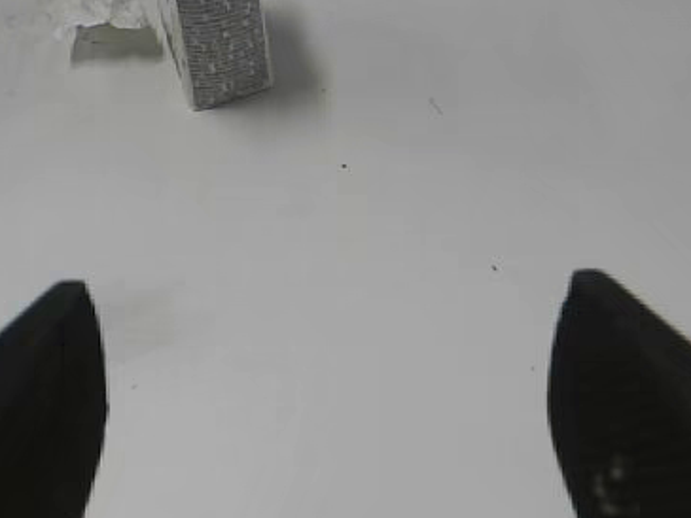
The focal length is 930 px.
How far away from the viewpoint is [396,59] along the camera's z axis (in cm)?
43.4

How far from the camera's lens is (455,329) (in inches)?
14.07

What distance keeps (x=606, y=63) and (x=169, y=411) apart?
25.1 cm

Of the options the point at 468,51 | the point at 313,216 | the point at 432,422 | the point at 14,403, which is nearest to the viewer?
the point at 14,403

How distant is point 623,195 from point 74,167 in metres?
0.236

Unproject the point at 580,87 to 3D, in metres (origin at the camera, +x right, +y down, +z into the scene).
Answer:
(0.108, -0.078, 0.421)

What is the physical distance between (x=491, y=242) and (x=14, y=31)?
259 mm

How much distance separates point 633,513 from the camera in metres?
0.099

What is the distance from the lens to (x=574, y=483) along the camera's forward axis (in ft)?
0.384

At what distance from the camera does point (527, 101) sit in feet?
1.370

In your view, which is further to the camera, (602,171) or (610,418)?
(602,171)

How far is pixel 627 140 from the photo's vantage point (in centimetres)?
40.4

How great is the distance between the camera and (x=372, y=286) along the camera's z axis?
1.210 ft

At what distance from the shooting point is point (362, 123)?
1.356 ft

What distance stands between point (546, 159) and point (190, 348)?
0.557 feet

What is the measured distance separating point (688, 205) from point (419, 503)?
16.8 cm

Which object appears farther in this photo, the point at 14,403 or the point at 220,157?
the point at 220,157

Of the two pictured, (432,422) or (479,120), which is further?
(479,120)

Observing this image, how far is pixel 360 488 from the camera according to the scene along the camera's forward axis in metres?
0.327

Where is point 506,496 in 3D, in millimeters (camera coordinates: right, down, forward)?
(54, 79, 324)

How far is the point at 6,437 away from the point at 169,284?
0.934 feet

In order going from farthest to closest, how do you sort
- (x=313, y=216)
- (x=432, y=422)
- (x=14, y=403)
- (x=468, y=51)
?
(x=468, y=51)
(x=313, y=216)
(x=432, y=422)
(x=14, y=403)

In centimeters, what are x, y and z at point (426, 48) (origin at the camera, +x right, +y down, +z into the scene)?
(3.9, -10.1, 43.8)
